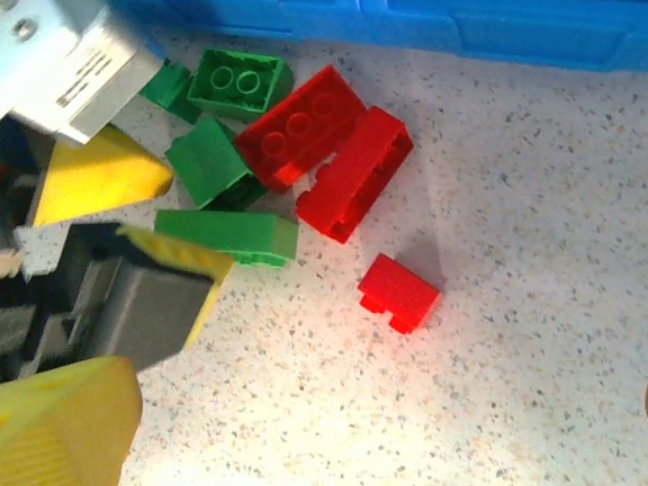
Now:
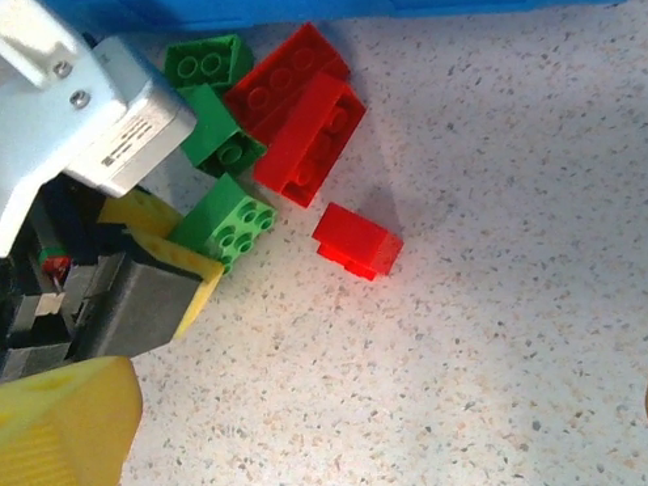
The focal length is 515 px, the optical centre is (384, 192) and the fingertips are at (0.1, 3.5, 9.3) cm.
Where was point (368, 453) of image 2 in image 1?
out of view
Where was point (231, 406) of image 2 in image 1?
[248, 444]
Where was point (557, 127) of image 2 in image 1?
[615, 195]
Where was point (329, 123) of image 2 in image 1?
[380, 162]
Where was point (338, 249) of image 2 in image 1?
[383, 304]
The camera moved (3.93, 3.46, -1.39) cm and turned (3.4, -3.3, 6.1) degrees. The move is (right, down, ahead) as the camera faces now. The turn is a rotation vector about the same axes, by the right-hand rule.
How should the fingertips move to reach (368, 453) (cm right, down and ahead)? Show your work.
Same point in image 1: out of view, so can't triangulate
Depth by eye ≈ 23.1 cm
Right of the camera = (x − centre x) × depth ÷ focal length = (368 − 384) × 23.1 ÷ 515 = -0.7 cm
Down from the camera = (y − centre y) × depth ÷ focal length = (453 − 192) × 23.1 ÷ 515 = 11.7 cm
From the fingertips = (right, down, depth) − fingertips = (-0.7, 11.7, 23.1) − (0.1, 3.5, 9.3) = (-0.8, 8.2, 13.8) cm
Would closing now pinch that exact spot? no
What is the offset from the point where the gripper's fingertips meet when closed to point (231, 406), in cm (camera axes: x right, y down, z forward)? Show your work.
Same point in image 1: (248, 444)
Lens distortion: small
Without the rotation = (248, 444) rotated by (-3.4, 3.3, -6.1) degrees = (305, 492)
Disparity in y = 492 − 406 = 86 px
Pixels from centre = 492 − 192 = 300 px
Depth = (focal length × move down − pixels from centre × move ahead) ÷ disparity = (515 × 3.46 − 300 × (-1.39)) ÷ 86 = (1781.9 − (-417)) ÷ 86 = 2198.9 ÷ 86 = 25.6 cm
Right of the camera ≈ -7.7 cm
Down from the camera ≈ 10.8 cm
From the fingertips = (right, down, depth) − fingertips = (-7.7, 10.8, 25.6) − (0.1, 3.5, 9.3) = (-7.8, 7.3, 16.3) cm
Would closing now pinch that exact spot? no
